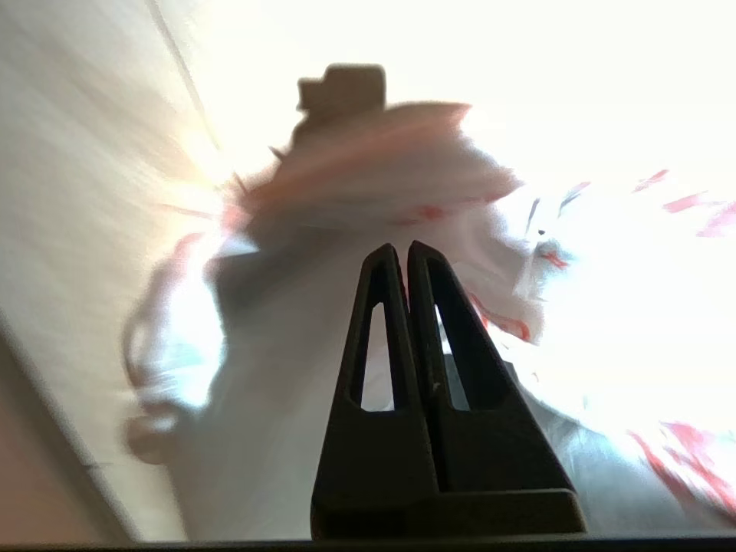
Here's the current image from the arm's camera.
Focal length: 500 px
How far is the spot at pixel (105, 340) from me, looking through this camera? Around 20.0 in.
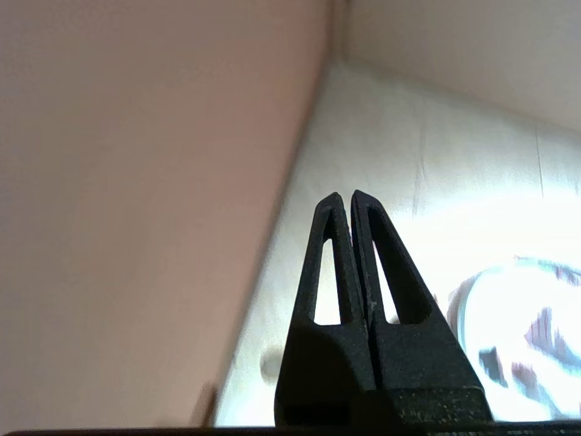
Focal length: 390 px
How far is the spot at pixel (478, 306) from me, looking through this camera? Around 19.1 in.
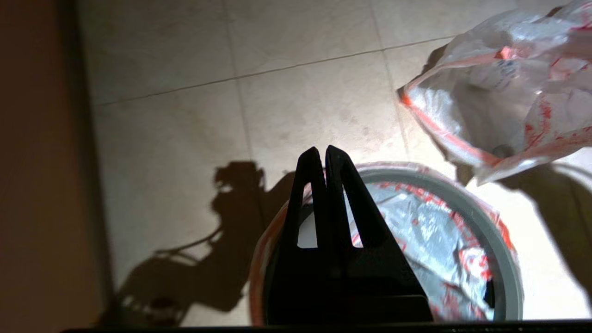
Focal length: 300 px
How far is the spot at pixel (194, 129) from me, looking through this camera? Around 24.0 in.
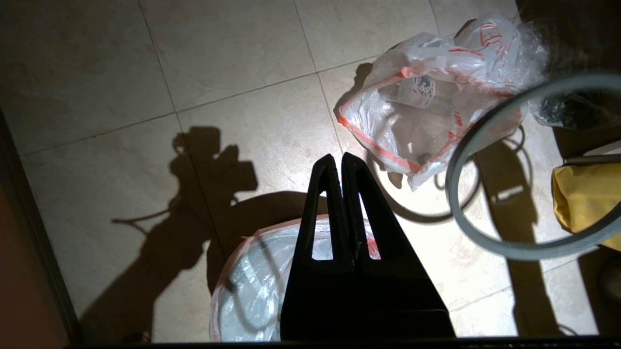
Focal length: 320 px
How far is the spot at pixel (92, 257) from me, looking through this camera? Around 24.7 in.
